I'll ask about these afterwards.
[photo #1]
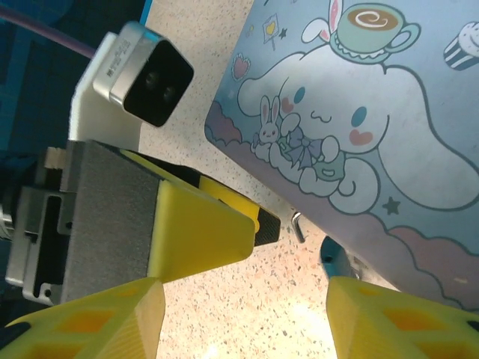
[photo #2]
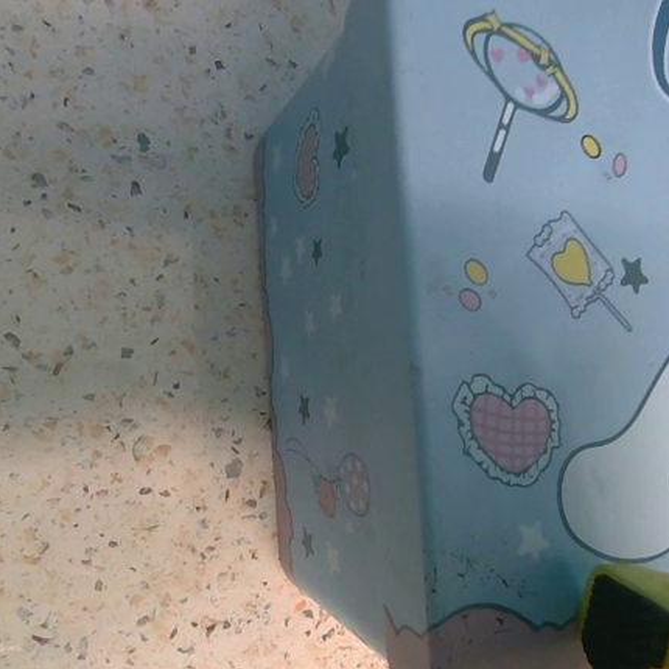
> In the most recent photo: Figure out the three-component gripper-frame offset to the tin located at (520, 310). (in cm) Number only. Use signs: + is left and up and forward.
[-3.5, 4.0, 1.7]
